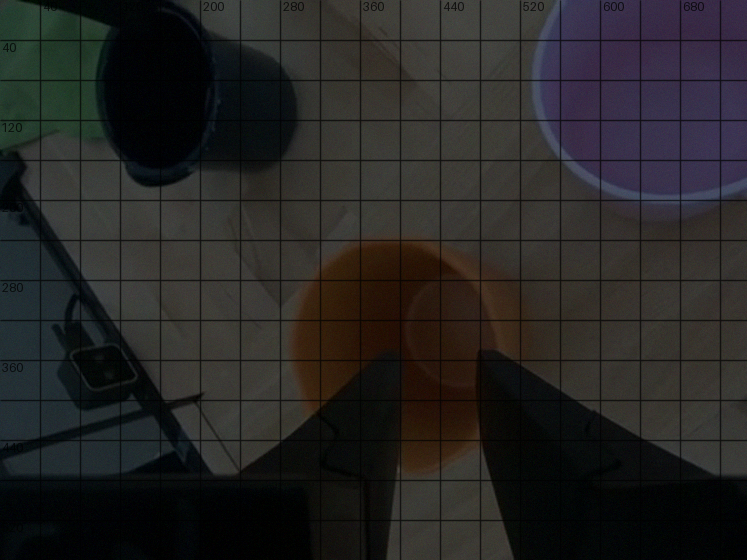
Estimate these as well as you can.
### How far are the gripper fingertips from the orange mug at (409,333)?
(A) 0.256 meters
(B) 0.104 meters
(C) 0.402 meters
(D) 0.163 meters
(D) 0.163 meters

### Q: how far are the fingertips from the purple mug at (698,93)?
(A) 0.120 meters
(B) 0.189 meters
(B) 0.189 meters

